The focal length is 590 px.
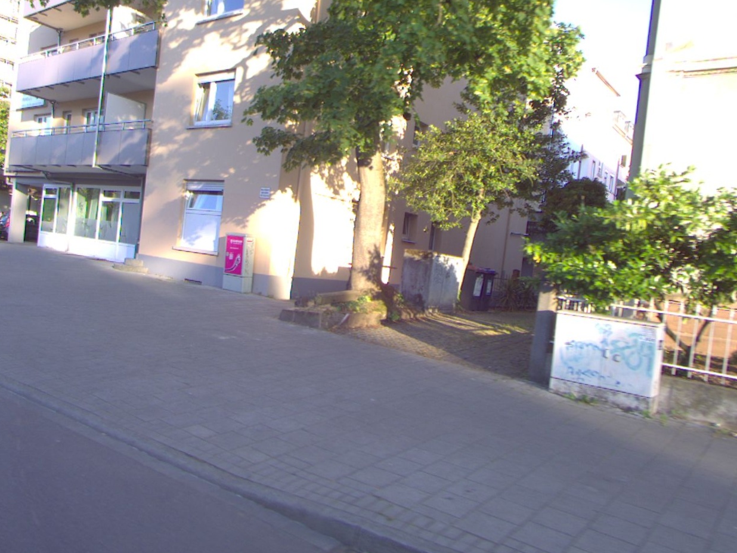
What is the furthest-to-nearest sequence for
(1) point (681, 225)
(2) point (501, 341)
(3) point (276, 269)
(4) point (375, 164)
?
(3) point (276, 269), (4) point (375, 164), (2) point (501, 341), (1) point (681, 225)

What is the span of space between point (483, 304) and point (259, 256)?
5678 millimetres

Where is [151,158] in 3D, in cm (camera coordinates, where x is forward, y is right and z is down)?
(1700, -629, -328)

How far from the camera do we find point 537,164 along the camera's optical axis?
12261 mm

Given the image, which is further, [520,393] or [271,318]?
[271,318]

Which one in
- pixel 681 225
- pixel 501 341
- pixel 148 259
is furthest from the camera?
pixel 148 259

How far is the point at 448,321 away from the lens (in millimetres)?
11908

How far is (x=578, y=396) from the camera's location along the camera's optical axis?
686cm

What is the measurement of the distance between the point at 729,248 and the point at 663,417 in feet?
6.10

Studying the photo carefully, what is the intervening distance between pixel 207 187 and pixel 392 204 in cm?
530

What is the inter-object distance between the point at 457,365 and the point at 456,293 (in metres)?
5.22

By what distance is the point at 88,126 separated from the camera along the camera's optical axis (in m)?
22.9

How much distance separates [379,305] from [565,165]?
5222 mm

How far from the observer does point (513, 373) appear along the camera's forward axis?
8.00 m

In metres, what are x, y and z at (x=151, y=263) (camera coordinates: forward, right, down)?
(16.81, -6.23, -0.36)

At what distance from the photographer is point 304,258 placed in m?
14.6

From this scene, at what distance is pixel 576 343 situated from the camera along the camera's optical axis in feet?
22.7

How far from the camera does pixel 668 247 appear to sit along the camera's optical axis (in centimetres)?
706

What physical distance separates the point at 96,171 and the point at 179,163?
6683mm

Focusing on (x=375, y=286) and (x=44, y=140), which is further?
(x=44, y=140)

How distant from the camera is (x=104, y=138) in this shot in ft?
60.4

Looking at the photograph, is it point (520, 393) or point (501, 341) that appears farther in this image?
point (501, 341)

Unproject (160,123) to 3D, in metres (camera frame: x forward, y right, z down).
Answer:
(16.80, -5.96, -4.20)
